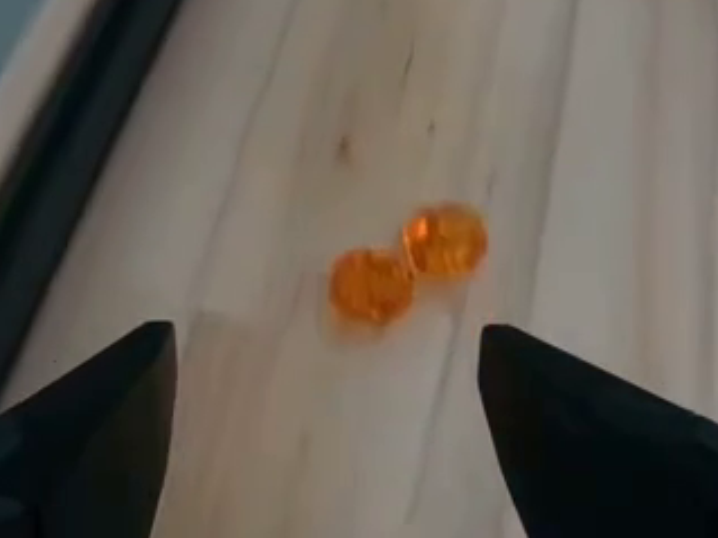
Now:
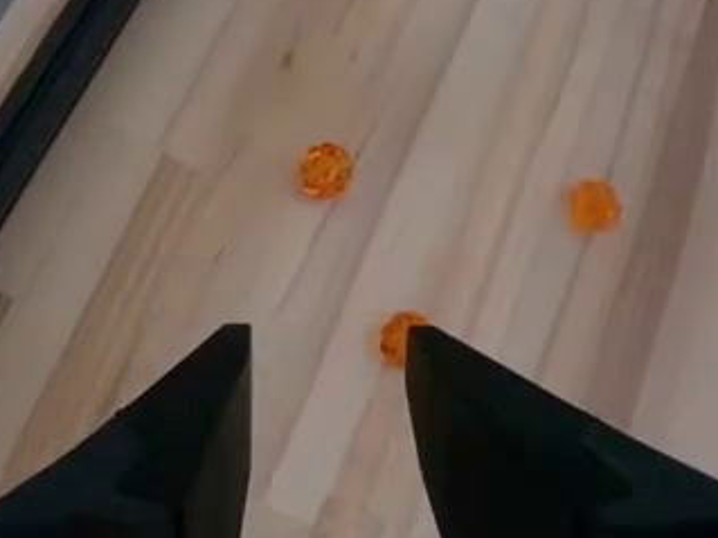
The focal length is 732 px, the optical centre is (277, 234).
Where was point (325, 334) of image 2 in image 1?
[489, 536]
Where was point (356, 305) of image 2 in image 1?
hidden
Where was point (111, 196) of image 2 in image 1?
hidden
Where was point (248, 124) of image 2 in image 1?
[310, 241]
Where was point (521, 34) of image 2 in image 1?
[644, 58]
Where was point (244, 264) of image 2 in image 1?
[343, 447]
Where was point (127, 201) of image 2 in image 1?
hidden
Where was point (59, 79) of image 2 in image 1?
[31, 226]
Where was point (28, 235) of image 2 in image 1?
hidden
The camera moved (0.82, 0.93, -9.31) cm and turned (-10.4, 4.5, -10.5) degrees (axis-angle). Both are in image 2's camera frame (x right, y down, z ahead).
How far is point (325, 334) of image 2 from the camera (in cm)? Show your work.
Same point in image 1: (489, 536)
Lens distortion: small
Corrected for the turn = (489, 536) rotated by (10.4, -4.5, 10.5) degrees = (376, 412)
Disparity in y = 412 − 334 = 78 px
Pixels from centre = 412 − 234 = 178 px
Depth = (focal length × move down − pixels from centre × move ahead) / disparity = (732 × 0.93 − 178 × (-9.31)) / 78 = (680.76 − (-1657.18)) / 78 = 2337.94 / 78 = 30.0 cm
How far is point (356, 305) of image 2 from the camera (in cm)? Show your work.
Same point in image 1: hidden, so can't triangulate
Estimated depth ≈ 30.0 cm
